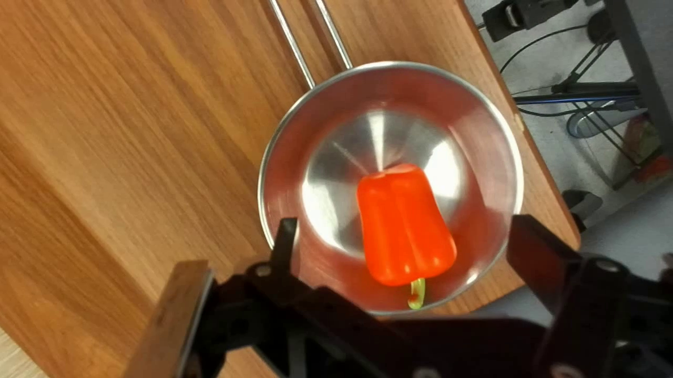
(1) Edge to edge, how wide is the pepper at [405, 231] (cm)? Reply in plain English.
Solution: The span of the pepper at [405, 231] from edge to edge is 4.4 cm.
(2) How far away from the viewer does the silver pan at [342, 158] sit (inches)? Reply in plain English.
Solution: The z-distance from the camera to the silver pan at [342, 158] is 8.7 in.
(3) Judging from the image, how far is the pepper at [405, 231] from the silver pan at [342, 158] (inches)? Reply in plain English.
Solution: Taking depth into account, the pepper at [405, 231] and the silver pan at [342, 158] are 2.3 in apart.
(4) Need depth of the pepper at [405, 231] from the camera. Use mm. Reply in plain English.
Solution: Relative to the camera, the pepper at [405, 231] sits at a depth of 193 mm.
